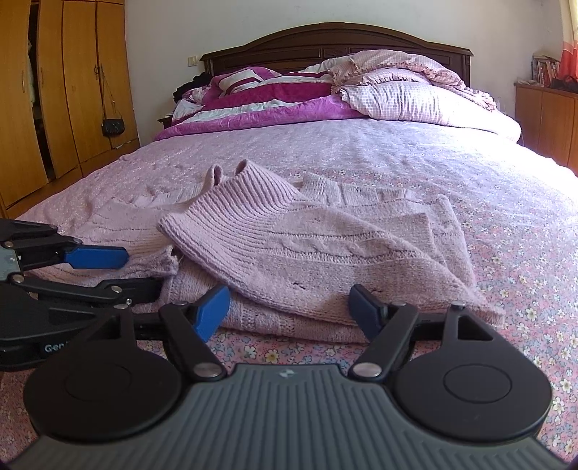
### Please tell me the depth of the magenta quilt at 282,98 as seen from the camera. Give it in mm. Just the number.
1439

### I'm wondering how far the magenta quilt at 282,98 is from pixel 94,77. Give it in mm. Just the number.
1779

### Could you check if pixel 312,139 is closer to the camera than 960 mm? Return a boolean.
true

